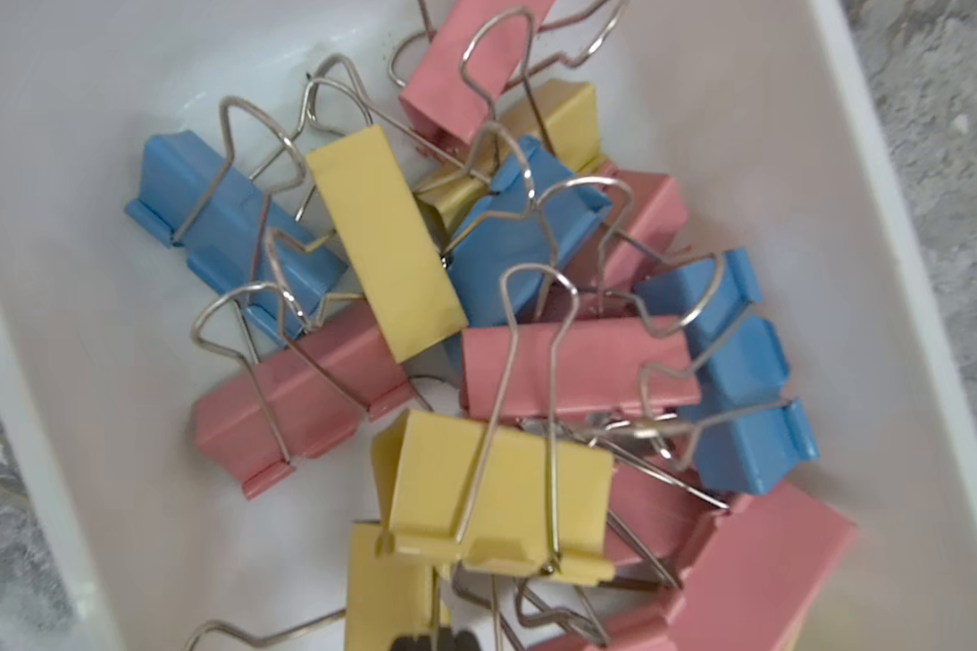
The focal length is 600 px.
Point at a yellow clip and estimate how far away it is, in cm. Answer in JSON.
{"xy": [362, 184], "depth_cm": 13.7}
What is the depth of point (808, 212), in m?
0.120
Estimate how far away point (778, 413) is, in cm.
14.0
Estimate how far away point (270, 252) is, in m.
0.141
